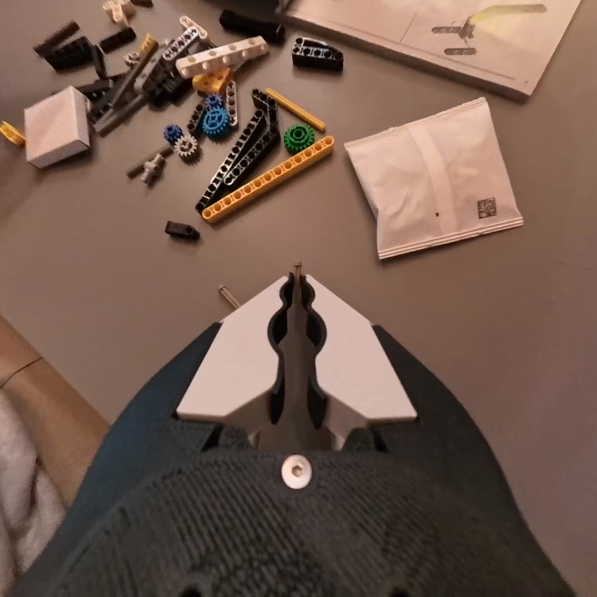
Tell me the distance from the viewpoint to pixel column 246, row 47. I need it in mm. The depth is 187 millimeters.
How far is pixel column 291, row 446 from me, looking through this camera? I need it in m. I'd estimate 0.149 meters.
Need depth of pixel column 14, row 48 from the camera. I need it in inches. The camera is 8.9 inches from pixel column 14, row 48.
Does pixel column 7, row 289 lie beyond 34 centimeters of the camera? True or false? false
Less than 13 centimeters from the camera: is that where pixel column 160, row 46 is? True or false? false
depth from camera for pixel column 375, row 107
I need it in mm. Looks like 179 millimeters.
